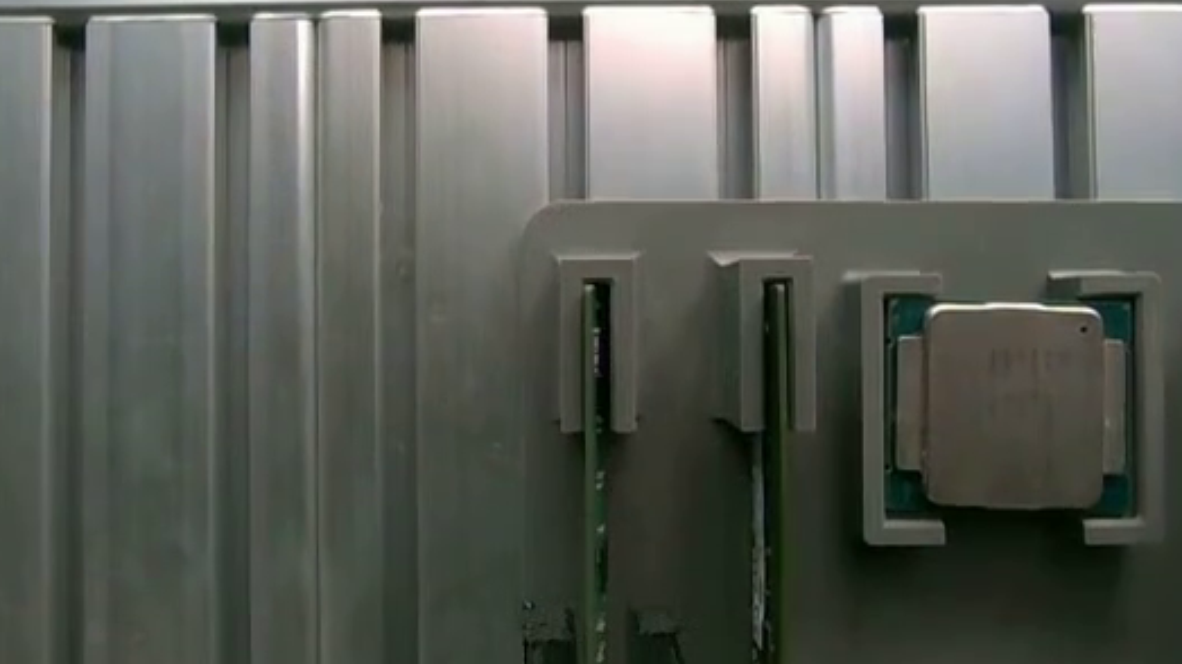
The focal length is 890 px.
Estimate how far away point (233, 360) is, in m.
0.211
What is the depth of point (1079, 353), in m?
0.186
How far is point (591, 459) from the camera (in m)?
0.176
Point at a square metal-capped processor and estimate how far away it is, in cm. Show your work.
Pixel: (1013, 369)
Edge pixels: (1013, 306), (1013, 509)
Size in pixels = 509 - 306 = 203 px
Physical size ≈ 4.3 cm
Depth = focal length * physical size / size in pixels = 890 * 4.3 / 203 = 18.9 cm
